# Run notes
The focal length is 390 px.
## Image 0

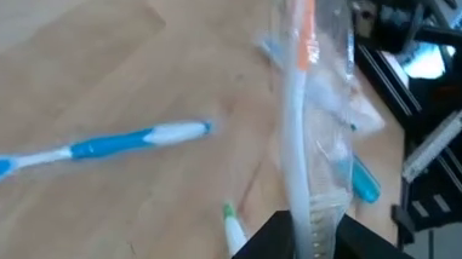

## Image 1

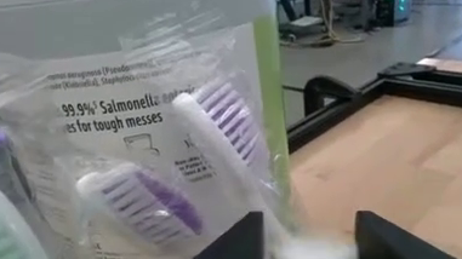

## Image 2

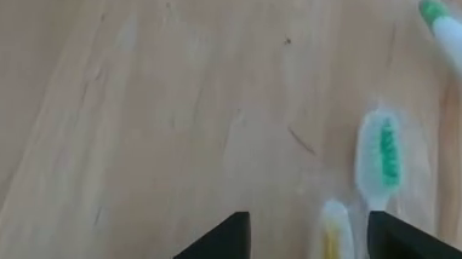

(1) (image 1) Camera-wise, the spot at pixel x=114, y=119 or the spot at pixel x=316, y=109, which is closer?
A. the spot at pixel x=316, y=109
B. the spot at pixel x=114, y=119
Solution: B
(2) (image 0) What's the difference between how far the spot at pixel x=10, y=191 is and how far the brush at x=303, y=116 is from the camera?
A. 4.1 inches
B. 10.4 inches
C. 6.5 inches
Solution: A
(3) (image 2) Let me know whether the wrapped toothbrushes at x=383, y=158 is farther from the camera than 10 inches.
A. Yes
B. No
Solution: B
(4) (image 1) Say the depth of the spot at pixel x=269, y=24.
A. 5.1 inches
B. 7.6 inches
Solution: A
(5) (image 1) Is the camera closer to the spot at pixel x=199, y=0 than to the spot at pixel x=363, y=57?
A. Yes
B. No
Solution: A
